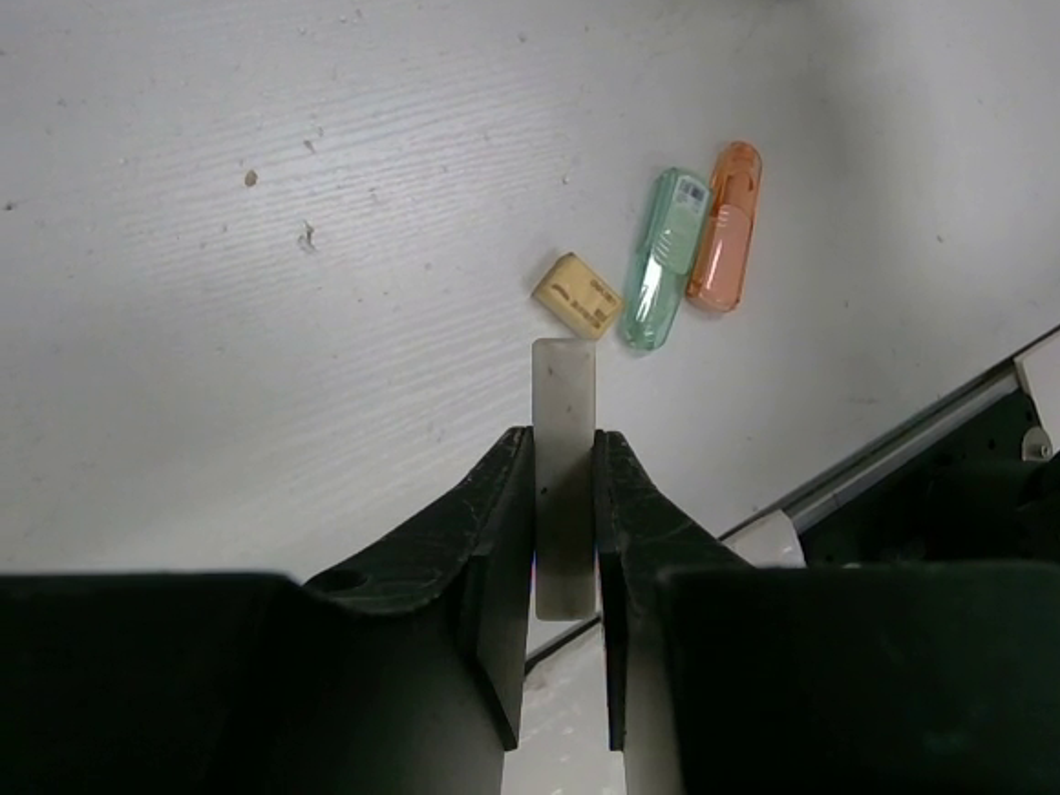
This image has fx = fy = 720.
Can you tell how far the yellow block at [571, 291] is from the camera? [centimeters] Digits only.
29.4
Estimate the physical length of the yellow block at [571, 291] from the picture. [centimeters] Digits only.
3.5
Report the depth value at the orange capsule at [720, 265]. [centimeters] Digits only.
32.9
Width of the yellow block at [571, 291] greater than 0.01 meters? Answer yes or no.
yes
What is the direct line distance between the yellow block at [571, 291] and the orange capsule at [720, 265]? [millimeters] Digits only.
78
